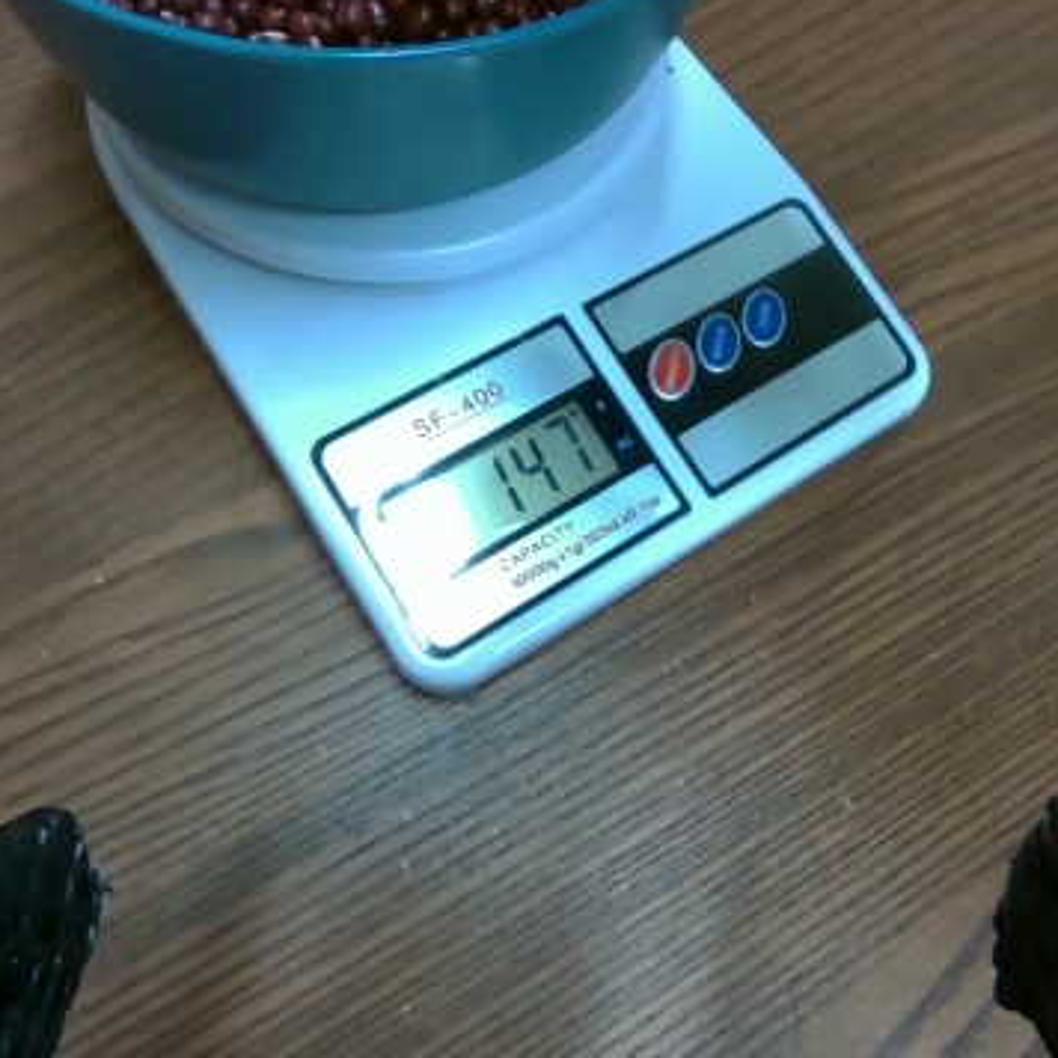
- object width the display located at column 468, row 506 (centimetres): 2
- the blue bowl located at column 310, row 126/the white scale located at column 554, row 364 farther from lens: white scale
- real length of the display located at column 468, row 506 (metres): 0.05
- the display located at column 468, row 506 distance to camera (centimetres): 21
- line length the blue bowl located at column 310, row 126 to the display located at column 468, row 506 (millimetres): 84
